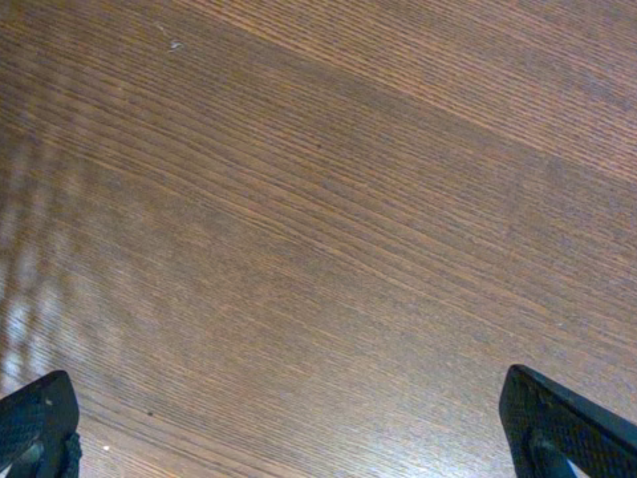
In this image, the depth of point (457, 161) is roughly 25.1 cm.
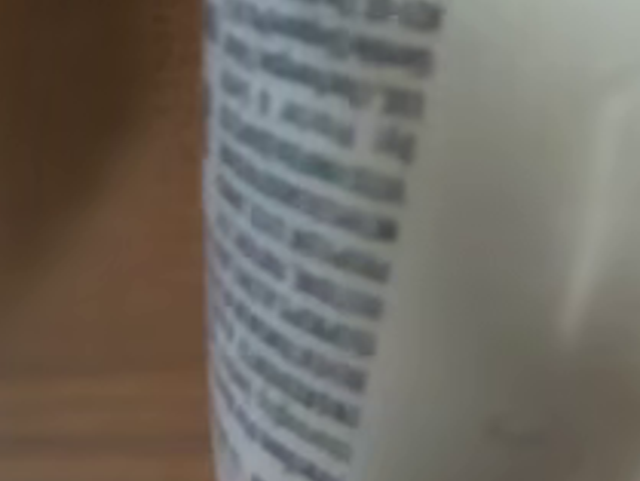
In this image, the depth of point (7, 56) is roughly 21.9 cm.
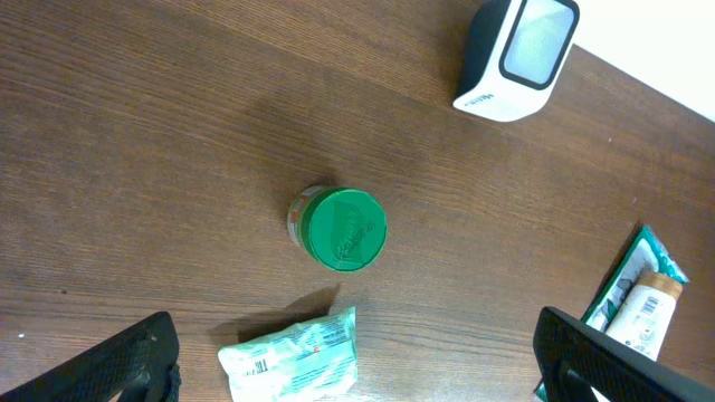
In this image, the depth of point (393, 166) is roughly 38.5 cm.
